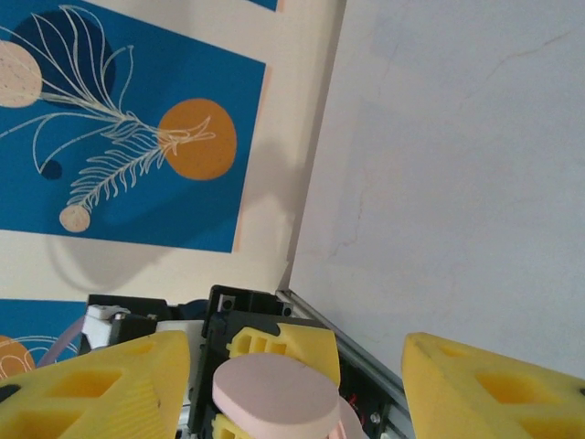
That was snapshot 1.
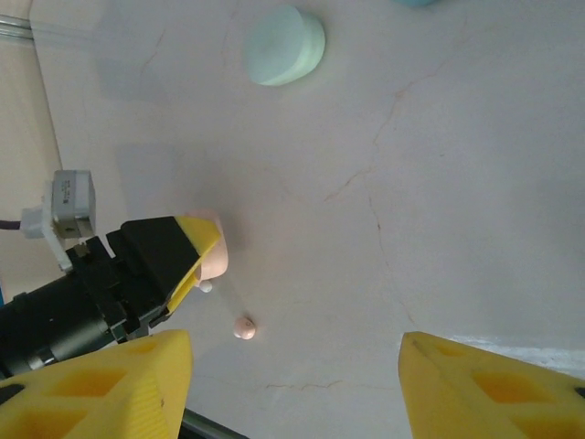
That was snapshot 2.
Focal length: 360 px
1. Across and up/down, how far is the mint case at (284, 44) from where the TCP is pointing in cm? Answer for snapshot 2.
left: 0.7 cm; up: 7.0 cm
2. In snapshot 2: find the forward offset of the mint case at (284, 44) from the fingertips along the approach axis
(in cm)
approximately 17.0 cm
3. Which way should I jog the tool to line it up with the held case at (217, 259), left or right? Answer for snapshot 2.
left
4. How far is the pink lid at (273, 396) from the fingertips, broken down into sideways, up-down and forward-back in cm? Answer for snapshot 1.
left: 0.8 cm; down: 4.9 cm; forward: 2.2 cm
